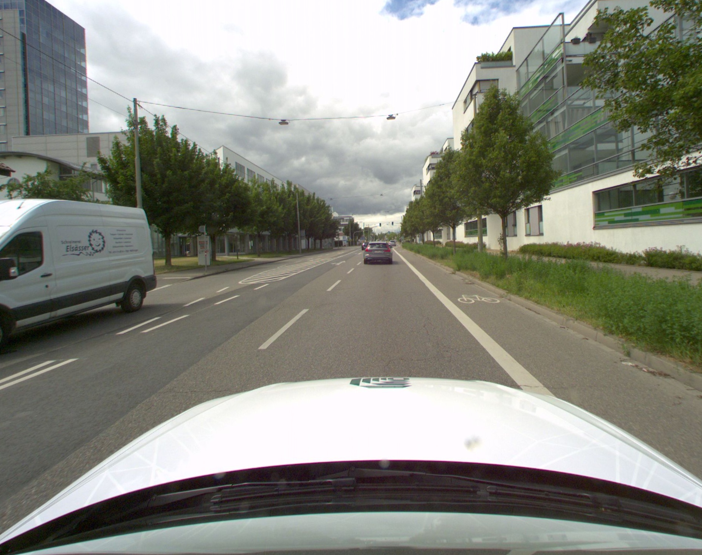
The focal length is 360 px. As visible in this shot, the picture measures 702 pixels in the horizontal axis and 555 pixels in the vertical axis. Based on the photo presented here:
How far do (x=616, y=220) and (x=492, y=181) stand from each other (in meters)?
9.11

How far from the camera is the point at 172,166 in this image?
23.9 m

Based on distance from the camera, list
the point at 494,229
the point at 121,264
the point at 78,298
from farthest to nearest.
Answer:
the point at 494,229 → the point at 121,264 → the point at 78,298

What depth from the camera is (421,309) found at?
784 cm

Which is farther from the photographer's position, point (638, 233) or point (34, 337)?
point (638, 233)

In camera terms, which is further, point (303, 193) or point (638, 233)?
point (303, 193)

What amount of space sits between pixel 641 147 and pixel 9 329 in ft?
34.6

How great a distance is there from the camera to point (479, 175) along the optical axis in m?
13.9

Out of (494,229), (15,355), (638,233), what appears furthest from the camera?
(494,229)

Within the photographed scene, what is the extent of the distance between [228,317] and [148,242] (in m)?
4.38

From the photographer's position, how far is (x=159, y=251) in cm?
1098

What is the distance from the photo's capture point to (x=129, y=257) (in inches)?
378

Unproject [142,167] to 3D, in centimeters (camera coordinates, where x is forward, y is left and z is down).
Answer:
(2433, 1373, -720)

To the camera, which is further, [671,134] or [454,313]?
[454,313]

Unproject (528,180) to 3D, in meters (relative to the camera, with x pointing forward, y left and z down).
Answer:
(13.58, -7.03, -3.76)

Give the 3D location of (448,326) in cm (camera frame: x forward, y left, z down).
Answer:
(629, -170, 82)

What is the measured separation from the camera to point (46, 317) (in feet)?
23.7

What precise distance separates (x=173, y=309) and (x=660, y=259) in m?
16.7

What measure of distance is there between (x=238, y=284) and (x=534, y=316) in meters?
11.5

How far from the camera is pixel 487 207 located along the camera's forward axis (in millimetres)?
15541

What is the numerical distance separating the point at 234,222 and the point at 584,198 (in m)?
28.1

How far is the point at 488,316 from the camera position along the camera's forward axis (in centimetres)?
691

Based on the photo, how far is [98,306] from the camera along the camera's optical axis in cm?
853
